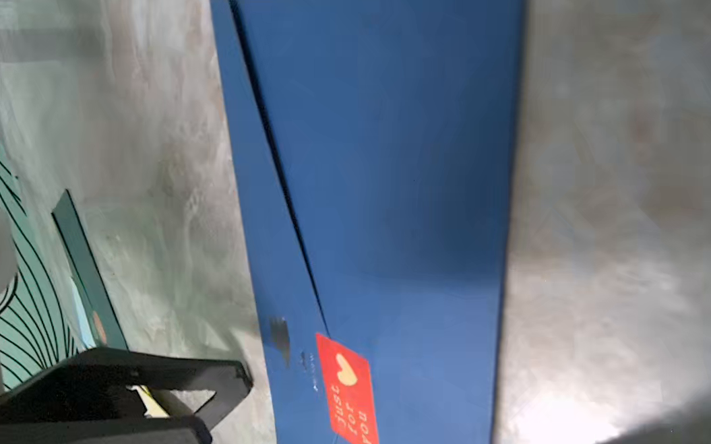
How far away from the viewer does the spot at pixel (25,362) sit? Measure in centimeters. 65.2 centimeters.
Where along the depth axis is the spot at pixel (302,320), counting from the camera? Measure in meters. About 0.151 meters.
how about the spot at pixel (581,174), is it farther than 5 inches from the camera no
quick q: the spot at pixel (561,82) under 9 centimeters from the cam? yes
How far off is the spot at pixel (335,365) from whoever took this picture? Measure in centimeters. Its depth is about 14.5 centimeters.
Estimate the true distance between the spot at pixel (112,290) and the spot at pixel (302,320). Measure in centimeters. Approximately 26.6 centimeters.
